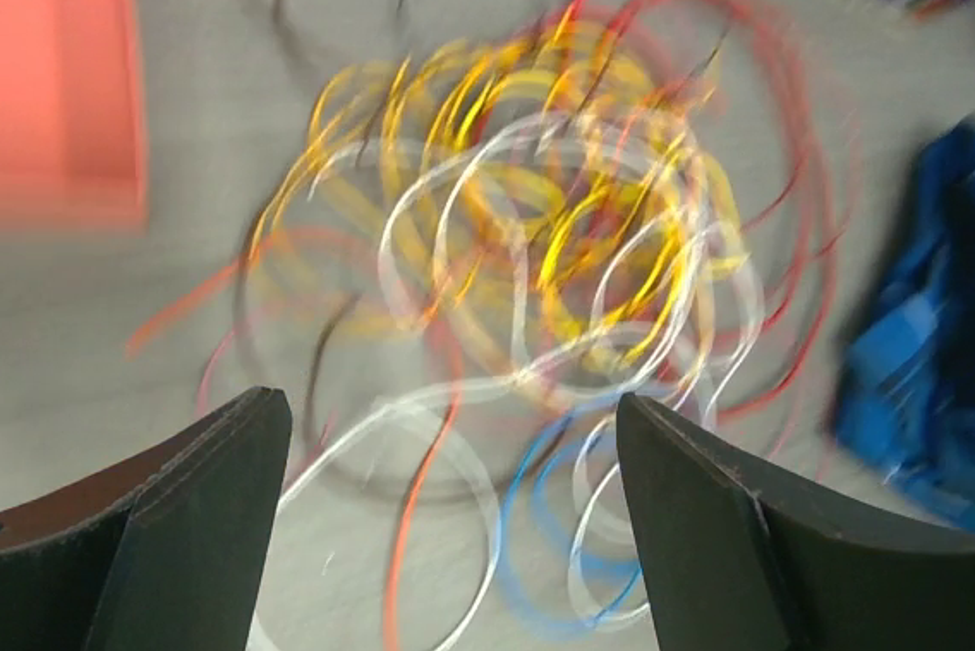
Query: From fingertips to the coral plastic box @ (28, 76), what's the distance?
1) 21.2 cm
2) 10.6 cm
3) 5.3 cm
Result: 1)
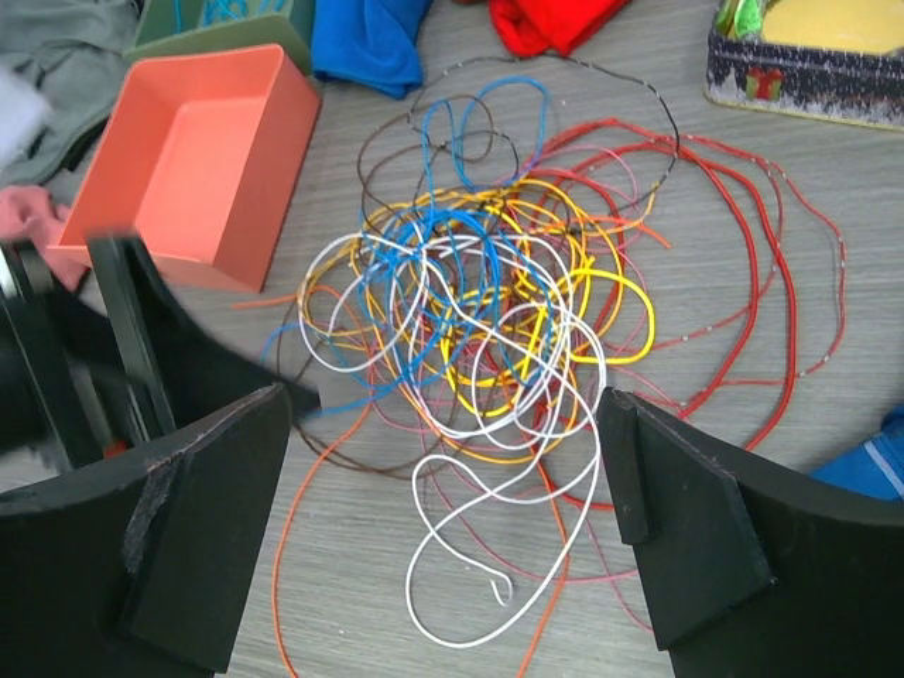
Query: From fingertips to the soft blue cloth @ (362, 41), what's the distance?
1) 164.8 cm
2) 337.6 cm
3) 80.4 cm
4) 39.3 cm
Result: 4)
